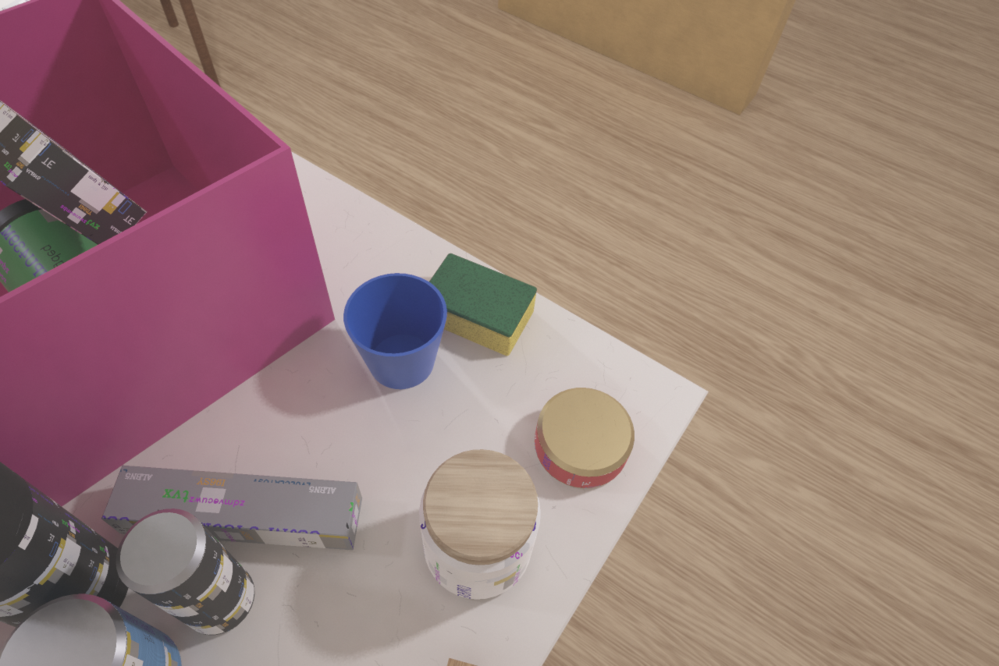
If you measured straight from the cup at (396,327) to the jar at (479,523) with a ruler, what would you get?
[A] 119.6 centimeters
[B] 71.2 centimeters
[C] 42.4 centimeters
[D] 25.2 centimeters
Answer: [D]
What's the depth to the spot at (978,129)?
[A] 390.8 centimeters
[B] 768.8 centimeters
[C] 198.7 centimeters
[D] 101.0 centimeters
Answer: [C]
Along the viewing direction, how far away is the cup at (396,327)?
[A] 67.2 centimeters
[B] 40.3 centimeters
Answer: [A]
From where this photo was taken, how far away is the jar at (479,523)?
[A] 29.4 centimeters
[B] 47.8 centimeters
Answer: [B]
